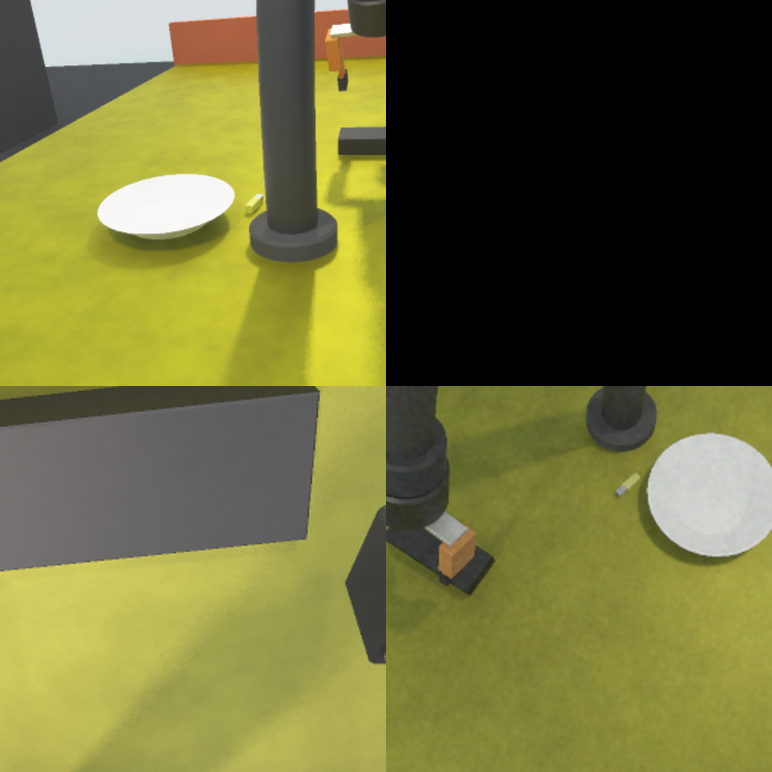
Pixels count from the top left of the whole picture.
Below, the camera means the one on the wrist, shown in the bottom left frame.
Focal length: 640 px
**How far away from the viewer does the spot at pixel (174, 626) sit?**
That's 265 millimetres.

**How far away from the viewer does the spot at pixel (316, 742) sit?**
That's 323 millimetres.

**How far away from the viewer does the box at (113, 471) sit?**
That's 190 millimetres.

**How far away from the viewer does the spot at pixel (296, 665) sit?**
That's 289 millimetres.

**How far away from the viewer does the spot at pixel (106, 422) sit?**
That's 180 millimetres.

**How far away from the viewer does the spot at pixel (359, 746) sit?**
That's 330 millimetres.

